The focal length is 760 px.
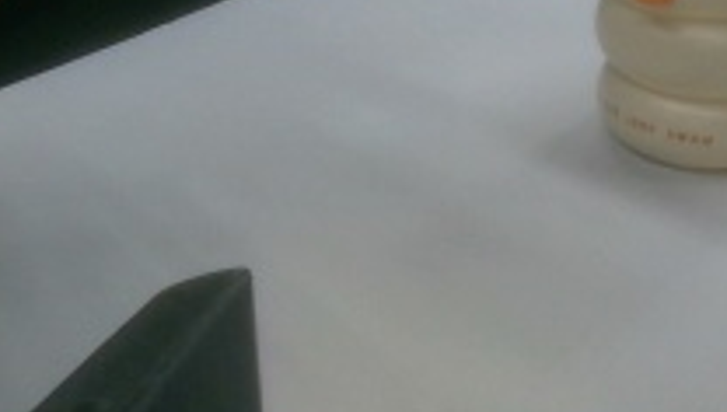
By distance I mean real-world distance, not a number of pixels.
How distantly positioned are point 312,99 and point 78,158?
126 mm

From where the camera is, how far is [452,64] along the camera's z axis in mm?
431

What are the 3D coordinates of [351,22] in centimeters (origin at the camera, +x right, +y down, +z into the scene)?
(-0.6, -11.8, 50.8)

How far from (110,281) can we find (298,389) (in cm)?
11.3

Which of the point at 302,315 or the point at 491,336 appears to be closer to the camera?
the point at 491,336

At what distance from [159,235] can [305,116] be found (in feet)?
0.35

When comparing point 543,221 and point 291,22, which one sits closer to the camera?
point 543,221

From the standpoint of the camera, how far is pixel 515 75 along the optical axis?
0.41m

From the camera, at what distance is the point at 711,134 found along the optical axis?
0.28 meters

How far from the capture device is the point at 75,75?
0.52 metres

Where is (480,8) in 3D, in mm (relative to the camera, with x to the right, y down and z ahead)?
(76, -125, 488)

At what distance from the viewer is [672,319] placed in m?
0.24

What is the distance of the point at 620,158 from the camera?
323 millimetres

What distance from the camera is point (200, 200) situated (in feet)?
1.19

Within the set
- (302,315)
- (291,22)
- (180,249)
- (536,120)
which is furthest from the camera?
(291,22)

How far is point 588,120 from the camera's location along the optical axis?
0.35 metres

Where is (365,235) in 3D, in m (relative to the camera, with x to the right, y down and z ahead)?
(0.002, 0.013, 0.315)

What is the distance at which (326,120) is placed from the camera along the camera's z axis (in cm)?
40.4

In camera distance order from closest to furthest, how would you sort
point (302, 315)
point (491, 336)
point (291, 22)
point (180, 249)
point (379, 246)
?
point (491, 336) → point (302, 315) → point (379, 246) → point (180, 249) → point (291, 22)

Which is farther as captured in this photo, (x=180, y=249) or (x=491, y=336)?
(x=180, y=249)

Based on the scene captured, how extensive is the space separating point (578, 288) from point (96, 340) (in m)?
0.18

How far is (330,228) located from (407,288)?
55 millimetres

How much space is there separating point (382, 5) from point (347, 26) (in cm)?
3.5
